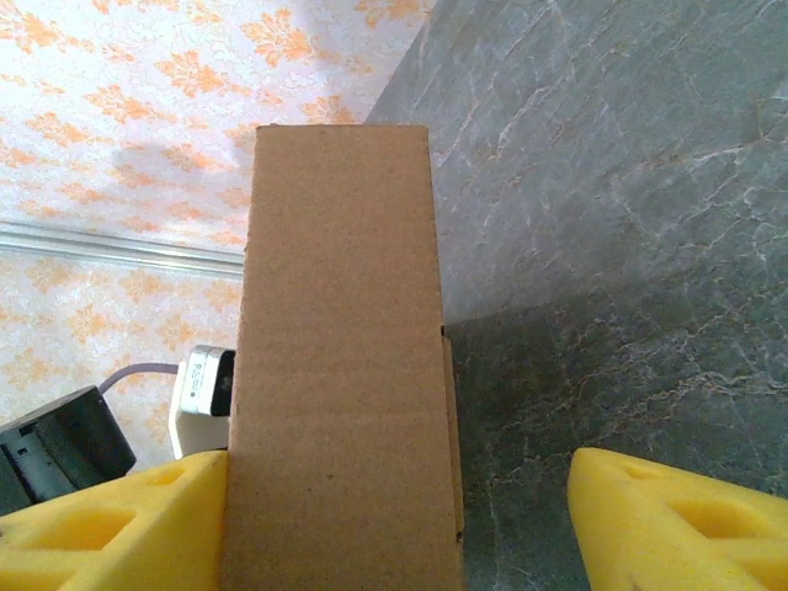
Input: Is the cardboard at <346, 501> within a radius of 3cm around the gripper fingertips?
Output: Yes
